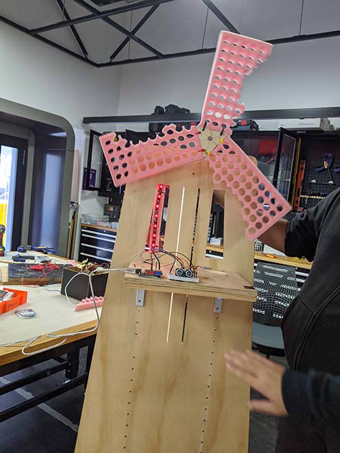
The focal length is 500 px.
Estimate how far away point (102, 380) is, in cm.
140.9
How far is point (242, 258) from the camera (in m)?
1.435
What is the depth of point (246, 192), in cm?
137.2
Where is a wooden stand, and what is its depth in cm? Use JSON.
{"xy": [172, 334], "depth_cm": 143.2}
